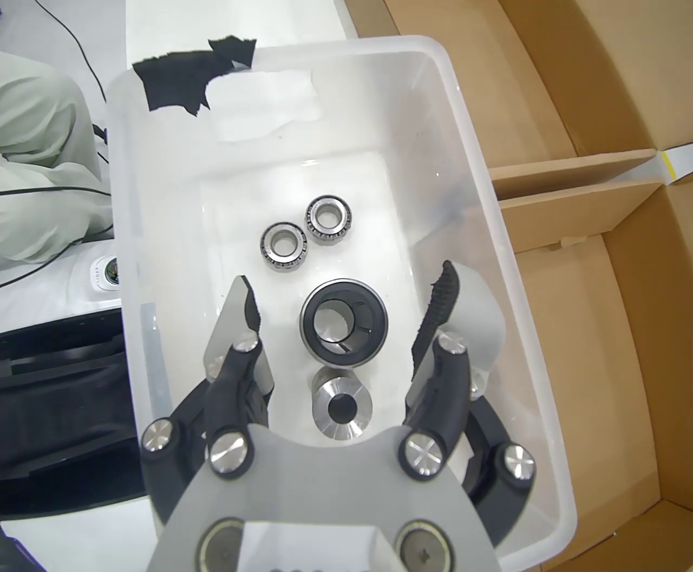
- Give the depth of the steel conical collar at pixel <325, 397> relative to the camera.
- 0.156 metres
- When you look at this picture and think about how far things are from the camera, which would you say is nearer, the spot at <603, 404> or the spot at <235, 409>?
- the spot at <235, 409>
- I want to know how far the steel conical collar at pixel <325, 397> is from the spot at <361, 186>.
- 0.175 metres
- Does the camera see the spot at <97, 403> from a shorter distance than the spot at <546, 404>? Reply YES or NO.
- NO
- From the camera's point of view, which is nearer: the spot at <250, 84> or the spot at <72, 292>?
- the spot at <250, 84>
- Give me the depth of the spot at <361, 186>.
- 0.234 metres
